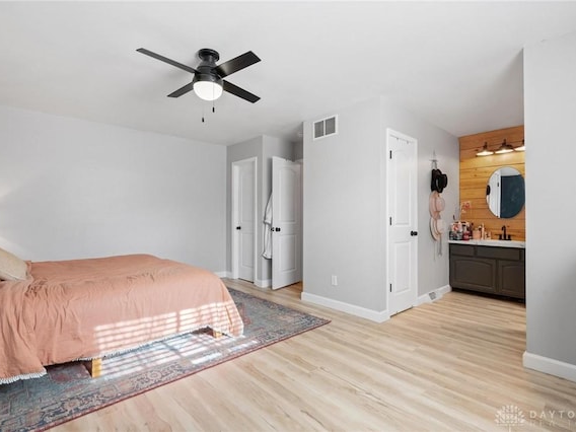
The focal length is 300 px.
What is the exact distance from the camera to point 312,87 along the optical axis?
3122 mm

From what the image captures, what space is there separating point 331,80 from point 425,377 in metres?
2.65

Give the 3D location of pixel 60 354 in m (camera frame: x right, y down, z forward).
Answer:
(-1.53, 0.93, 2.01)

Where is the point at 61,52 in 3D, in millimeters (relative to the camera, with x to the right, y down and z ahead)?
(-1814, -1309, 2404)

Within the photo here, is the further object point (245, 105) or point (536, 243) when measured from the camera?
point (245, 105)

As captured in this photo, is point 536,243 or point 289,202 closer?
point 536,243

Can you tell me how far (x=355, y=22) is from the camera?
207cm

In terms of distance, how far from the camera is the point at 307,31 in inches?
85.5

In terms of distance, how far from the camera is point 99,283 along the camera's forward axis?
232cm

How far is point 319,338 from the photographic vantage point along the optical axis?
9.51 ft

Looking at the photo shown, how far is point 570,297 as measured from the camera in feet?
7.21

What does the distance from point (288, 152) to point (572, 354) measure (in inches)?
170

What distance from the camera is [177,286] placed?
2547 millimetres

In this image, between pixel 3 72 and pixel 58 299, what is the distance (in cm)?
226

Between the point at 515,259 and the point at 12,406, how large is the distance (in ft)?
17.1

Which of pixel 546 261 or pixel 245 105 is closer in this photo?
pixel 546 261

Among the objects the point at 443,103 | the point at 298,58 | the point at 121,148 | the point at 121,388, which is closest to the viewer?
the point at 121,388

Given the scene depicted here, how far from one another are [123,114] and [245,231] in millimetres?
2584

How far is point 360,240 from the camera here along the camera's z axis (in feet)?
11.6

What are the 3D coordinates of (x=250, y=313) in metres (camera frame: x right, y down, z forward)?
(-0.43, 1.14, 3.53)

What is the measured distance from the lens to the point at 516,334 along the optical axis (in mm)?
3028

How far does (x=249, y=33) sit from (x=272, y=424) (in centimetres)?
253

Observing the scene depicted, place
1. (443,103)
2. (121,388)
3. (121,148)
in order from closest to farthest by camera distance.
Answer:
1. (121,388)
2. (443,103)
3. (121,148)
